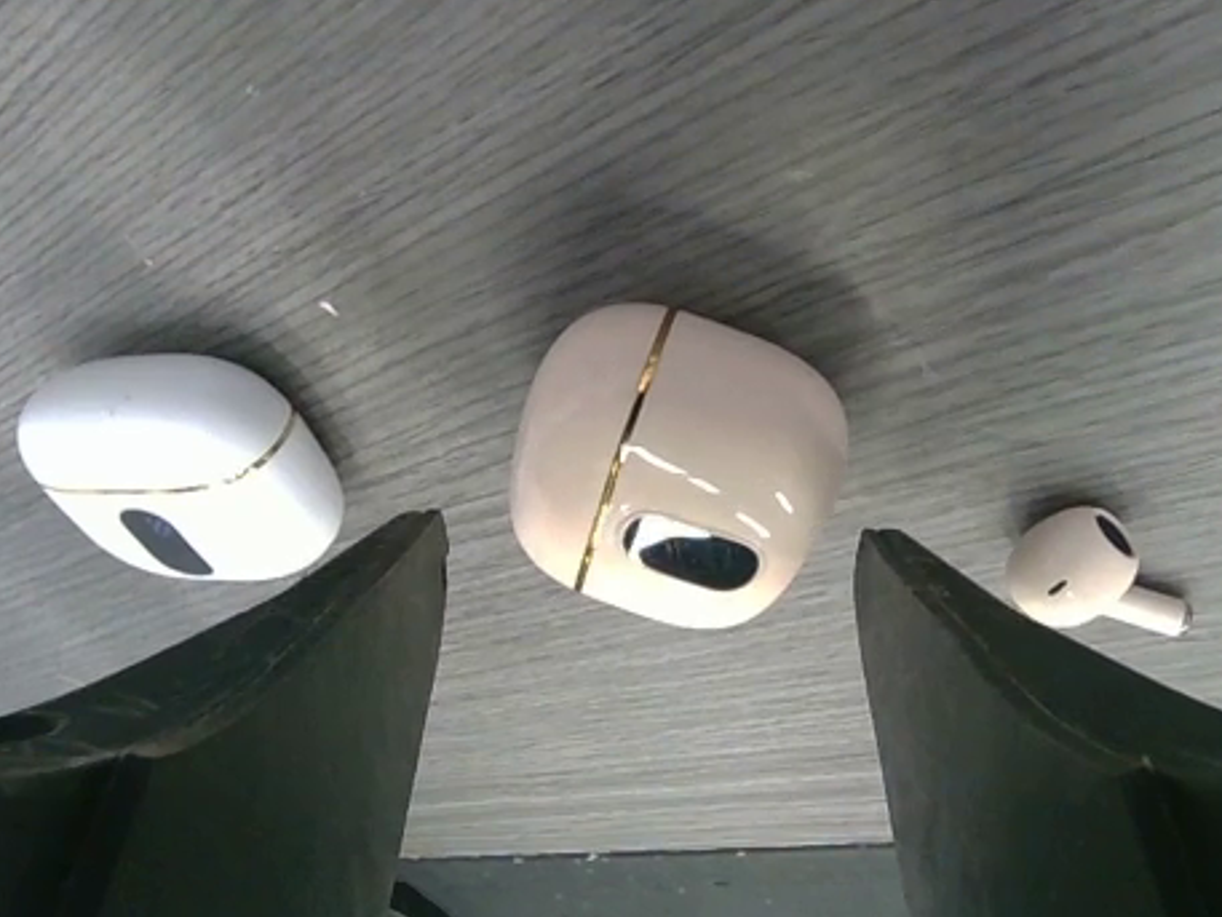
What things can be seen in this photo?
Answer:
A white case, a pale pink case and a single pale pink earbud are on a grey wood-grain surface, with two dark gripper fingers in front.
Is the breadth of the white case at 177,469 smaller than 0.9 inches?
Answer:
nope
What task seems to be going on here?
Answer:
A gripper seems to be positioned over a table to handle earbuds or their cases.
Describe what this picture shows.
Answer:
A camera looks past two dark gripper fingers at two glossy rounded cases with gold seams and one loose earbud on a grey wood-grain surface.
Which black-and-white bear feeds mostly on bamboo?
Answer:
The giant panda
